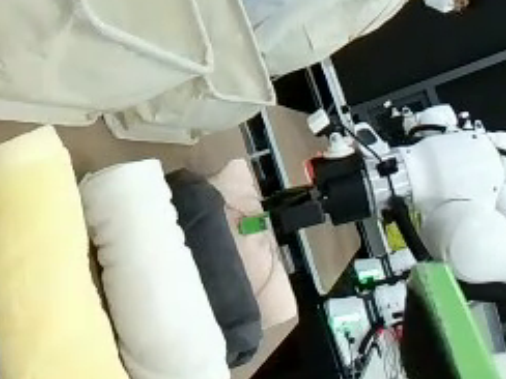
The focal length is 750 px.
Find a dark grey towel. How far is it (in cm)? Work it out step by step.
Position in the image: (200, 208)
Edges: (187, 171), (250, 360)
Apparent size = √((250 - 187)² + (360 - 171)²) = 199 px
Real size ≈ 20.8 cm
Depth = focal length · real size / apparent size = 750 · 20.8 / 199 = 78.4 cm
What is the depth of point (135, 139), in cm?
81.9
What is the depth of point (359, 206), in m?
0.904
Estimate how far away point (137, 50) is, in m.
0.512
